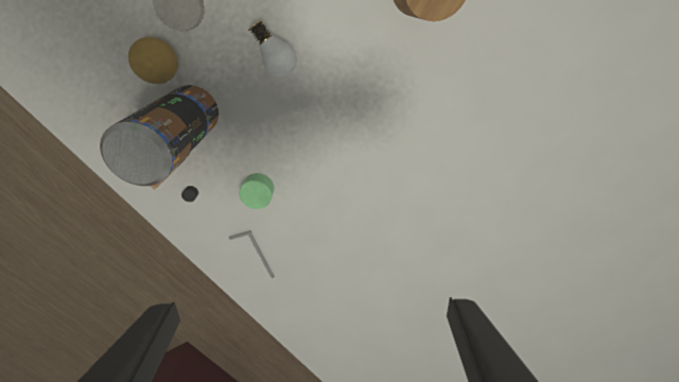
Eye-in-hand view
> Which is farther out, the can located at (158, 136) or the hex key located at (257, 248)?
the hex key
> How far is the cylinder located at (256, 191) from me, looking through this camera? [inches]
16.3 inches
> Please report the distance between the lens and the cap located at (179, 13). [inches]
13.2 inches
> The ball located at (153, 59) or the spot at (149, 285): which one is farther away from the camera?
the spot at (149, 285)
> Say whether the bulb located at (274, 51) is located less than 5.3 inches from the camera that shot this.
nope
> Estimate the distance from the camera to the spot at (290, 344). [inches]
22.4 inches
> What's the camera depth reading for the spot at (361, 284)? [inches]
20.1 inches
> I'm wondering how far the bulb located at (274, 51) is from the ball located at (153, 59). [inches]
4.3 inches
